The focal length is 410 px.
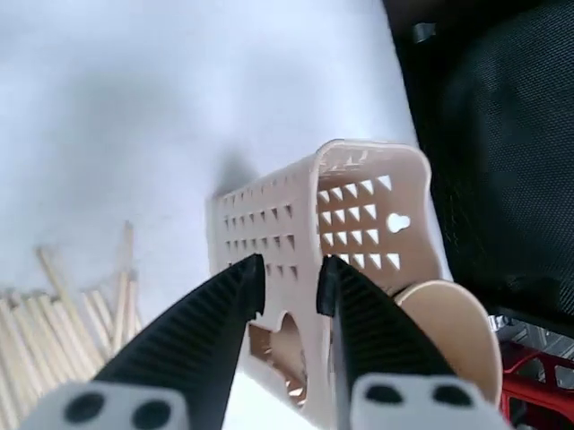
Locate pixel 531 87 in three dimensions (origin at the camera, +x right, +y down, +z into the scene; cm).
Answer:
(25.3, -12.5, 41.5)

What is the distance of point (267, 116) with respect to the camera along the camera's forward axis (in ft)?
1.210

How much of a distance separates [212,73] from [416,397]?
32.3 cm

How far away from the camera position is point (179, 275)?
1.018ft

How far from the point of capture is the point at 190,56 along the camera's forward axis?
1.117 feet

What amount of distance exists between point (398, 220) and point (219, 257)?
13.6 cm

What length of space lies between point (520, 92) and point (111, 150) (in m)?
0.404

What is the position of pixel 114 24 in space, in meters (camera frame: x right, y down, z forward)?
(-0.128, -0.142, 0.312)

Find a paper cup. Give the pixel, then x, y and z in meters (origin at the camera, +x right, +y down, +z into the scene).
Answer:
[457, 340], at (0.098, 0.073, 0.228)

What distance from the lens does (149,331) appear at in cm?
9.7

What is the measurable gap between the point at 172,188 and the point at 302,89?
0.531ft

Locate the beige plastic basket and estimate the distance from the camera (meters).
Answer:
(359,211), 0.284 meters

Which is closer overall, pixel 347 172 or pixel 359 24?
pixel 347 172

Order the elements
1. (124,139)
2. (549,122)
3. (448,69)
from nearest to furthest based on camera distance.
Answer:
(124,139)
(549,122)
(448,69)

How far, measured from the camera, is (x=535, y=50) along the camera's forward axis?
0.402 m

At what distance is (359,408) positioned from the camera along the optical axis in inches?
2.88

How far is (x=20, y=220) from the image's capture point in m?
0.264

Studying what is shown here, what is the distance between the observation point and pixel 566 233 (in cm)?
42.2

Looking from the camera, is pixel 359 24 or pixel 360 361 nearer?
pixel 360 361
